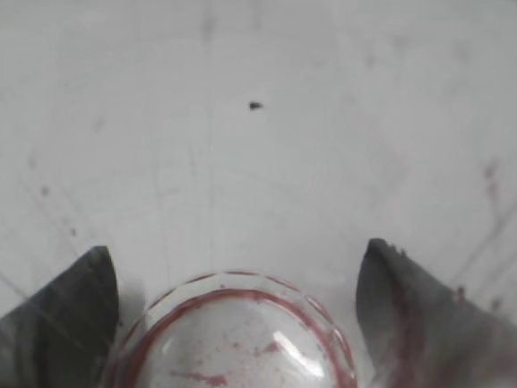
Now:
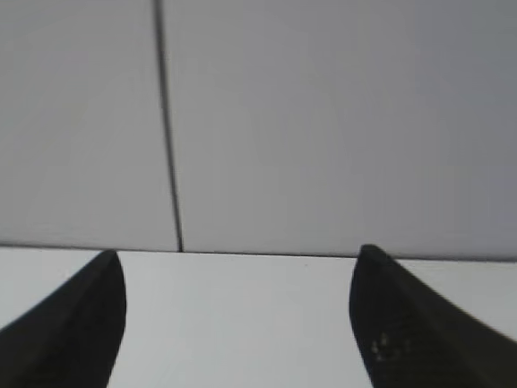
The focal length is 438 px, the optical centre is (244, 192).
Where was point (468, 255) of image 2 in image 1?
out of view
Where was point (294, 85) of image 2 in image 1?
out of view
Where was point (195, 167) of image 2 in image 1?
out of view
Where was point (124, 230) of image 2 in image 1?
out of view
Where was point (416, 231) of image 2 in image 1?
out of view
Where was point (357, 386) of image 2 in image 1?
out of view
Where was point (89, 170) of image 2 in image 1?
out of view
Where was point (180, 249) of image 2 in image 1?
out of view
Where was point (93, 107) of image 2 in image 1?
out of view
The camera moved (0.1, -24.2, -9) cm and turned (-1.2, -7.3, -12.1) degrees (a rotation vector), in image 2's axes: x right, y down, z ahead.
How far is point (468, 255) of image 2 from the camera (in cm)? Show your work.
In image 1: out of view, so can't triangulate
Estimated depth ≈ 39.6 cm
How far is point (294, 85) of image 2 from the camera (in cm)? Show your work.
In image 1: out of view, so can't triangulate
Estimated depth ≈ 28.6 cm
